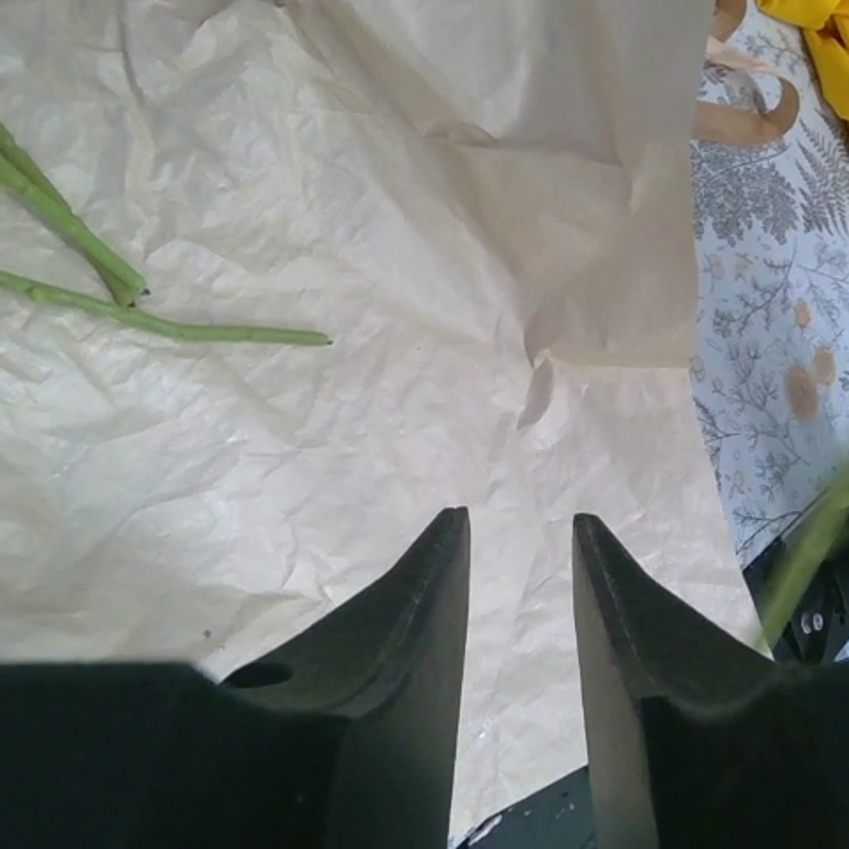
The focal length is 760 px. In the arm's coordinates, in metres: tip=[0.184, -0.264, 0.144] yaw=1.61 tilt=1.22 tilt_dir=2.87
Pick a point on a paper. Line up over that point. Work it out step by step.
Paper: at (379, 172)
Spot straight below the gripper: (262, 561)
Offset right in the picture: about 0.025 m
Offset up in the picture: about 0.143 m
Picture right, in the arm's axes = (cos(yaw), sin(yaw)) = (cos(1.61), sin(1.61)) = (-0.039, 0.999)
Picture up, in the arm's axes = (-sin(yaw), cos(yaw)) = (-0.999, -0.039)
Move = offset right * picture right + offset up * picture up = 0.025 * (-0.039, 0.999) + 0.143 * (-0.999, -0.039) = (-0.144, 0.019) m
Target = tip + move = (0.184, -0.264) + (-0.144, 0.019) = (0.040, -0.245) m
Length of the move = sqrt((-0.144)^2 + 0.019^2) = 0.145 m
Lined up to begin with (within 0.02 m)? 0.145 >= 0.02, so no
